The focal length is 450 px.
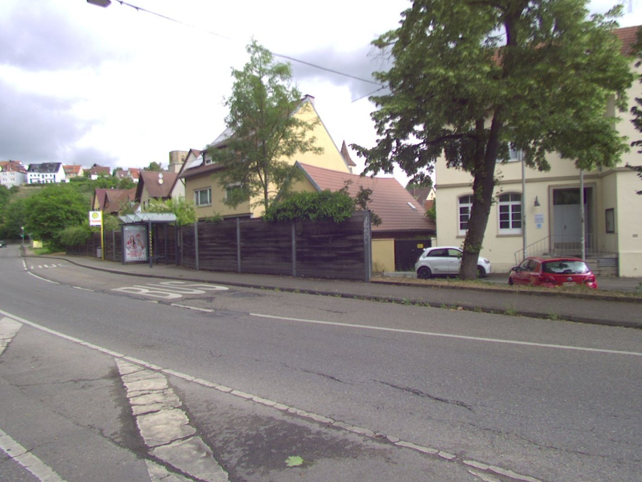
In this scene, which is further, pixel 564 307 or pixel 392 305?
pixel 392 305

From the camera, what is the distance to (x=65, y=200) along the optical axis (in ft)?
151

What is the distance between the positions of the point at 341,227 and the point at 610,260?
45.5ft

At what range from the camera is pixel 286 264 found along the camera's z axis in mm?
15623

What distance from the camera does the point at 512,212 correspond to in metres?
24.4

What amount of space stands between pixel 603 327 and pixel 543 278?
681 cm

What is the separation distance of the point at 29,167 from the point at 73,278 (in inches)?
774

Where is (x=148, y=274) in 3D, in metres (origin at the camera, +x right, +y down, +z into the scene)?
(-7.50, 1.39, 19.19)

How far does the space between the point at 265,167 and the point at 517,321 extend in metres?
11.1

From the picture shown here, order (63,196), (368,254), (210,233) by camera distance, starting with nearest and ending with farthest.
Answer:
(368,254) → (210,233) → (63,196)

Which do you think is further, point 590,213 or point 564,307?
point 590,213

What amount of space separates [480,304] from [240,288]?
7272 millimetres

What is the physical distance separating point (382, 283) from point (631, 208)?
1396cm

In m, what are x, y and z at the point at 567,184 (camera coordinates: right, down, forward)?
(12.15, -2.74, 23.43)

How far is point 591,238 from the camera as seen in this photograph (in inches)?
929

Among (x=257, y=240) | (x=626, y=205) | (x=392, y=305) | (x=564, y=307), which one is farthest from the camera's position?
(x=626, y=205)

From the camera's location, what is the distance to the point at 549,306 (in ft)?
29.0

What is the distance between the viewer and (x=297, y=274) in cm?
1525

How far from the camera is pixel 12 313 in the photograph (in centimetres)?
985

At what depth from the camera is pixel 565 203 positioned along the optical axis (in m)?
26.6

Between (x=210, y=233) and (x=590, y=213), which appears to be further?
(x=590, y=213)

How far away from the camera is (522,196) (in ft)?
79.5

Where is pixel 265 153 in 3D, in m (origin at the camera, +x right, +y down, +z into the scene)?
(-2.08, -3.17, 16.88)
